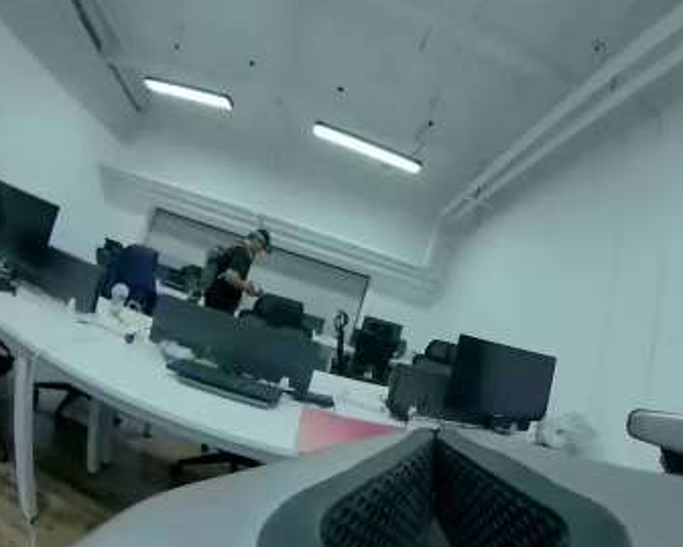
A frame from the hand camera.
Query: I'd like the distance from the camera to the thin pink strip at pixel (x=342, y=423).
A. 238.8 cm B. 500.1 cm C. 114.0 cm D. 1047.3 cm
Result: C.
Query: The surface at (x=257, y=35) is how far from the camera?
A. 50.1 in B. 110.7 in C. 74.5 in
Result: B.
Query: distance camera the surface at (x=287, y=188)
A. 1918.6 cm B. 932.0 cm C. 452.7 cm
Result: C.
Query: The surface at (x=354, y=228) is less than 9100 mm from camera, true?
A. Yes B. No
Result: A.
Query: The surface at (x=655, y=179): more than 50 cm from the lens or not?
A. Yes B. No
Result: A.
